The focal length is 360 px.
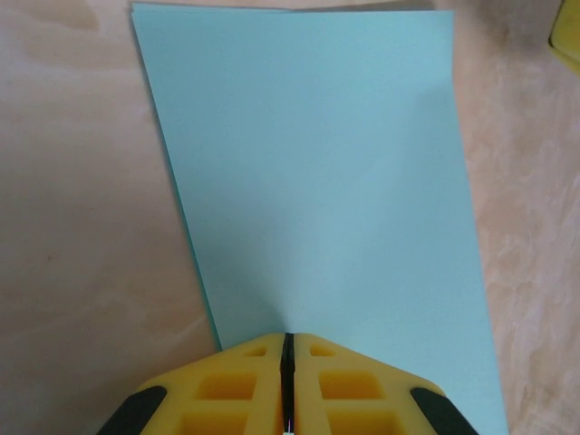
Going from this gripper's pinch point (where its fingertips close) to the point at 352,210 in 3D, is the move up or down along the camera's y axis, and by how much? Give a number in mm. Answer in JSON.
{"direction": "up", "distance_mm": 37}

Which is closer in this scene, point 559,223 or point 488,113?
point 488,113

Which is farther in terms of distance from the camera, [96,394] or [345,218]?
[345,218]

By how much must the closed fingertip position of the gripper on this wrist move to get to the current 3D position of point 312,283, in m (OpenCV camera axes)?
(0.007, -0.017, 0.004)

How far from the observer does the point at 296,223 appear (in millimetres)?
93

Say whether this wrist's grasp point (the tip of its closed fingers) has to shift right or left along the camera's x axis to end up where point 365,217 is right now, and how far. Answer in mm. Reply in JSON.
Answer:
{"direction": "right", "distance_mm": 24}

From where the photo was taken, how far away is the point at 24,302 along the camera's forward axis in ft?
0.201

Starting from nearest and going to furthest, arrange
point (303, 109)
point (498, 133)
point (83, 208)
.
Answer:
point (83, 208) < point (303, 109) < point (498, 133)

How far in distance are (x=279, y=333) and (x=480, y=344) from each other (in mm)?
110

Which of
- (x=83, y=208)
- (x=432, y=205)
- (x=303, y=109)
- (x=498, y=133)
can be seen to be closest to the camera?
(x=83, y=208)

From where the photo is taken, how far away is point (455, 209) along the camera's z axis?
0.439 feet

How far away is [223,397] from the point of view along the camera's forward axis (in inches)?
2.81

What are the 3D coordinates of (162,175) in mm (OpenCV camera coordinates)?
(-25, -9, 72)

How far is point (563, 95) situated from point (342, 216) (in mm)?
162

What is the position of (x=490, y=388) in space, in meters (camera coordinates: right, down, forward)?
(0.096, 0.078, 0.163)

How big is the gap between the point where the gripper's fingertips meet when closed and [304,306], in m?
0.012

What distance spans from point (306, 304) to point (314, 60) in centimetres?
6.4

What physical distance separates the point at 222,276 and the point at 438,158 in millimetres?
87

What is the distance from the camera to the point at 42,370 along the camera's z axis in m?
0.064

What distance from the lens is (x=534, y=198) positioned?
0.174m

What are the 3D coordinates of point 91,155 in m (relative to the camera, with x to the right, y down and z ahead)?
(-0.035, -0.012, 0.065)

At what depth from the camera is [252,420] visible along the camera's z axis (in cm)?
5.5

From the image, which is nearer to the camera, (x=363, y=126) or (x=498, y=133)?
(x=363, y=126)

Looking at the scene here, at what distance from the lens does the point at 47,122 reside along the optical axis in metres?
0.060

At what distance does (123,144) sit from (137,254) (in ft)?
0.071

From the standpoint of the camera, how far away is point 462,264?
14.0 centimetres
